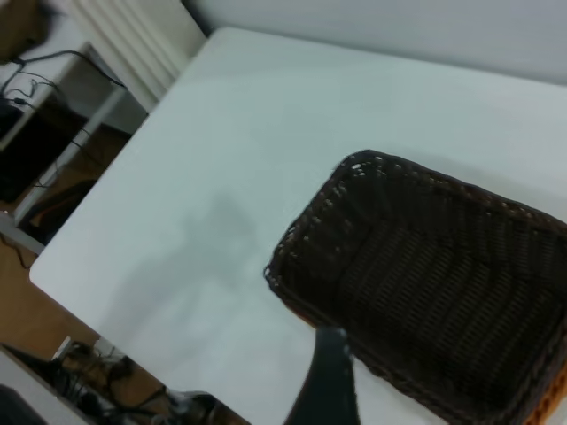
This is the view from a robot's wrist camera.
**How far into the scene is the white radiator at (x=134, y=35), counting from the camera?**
108.4 centimeters.

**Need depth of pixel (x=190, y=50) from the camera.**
112.3 centimeters.

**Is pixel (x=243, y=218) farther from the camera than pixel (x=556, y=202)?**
Yes.

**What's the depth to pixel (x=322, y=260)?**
66.1 centimeters.

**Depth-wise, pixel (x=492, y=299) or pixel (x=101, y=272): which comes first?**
Pixel (x=492, y=299).

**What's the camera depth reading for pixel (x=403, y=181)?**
61.4 centimeters.

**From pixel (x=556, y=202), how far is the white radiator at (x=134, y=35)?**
83.4 centimeters.

